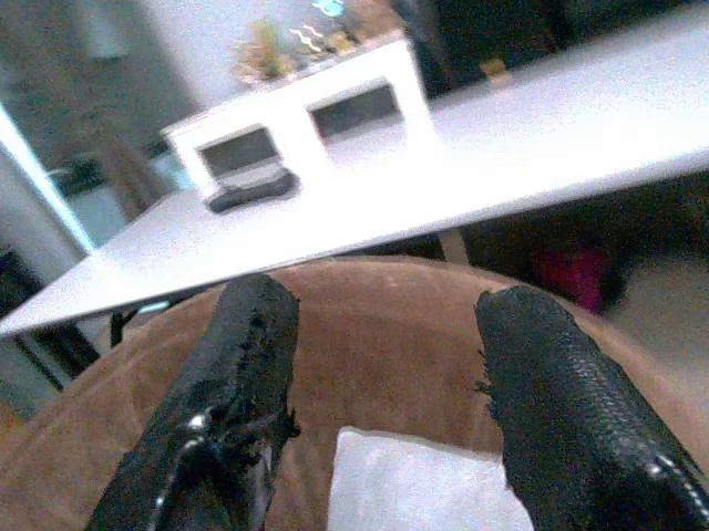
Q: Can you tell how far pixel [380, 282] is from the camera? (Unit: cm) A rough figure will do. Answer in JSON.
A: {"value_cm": 48}
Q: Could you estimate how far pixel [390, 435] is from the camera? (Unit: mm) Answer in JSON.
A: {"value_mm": 411}
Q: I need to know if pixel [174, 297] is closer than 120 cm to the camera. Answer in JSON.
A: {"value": true}
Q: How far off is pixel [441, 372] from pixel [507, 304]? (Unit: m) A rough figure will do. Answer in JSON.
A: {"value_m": 0.31}
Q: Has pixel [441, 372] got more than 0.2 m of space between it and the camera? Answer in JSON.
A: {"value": true}
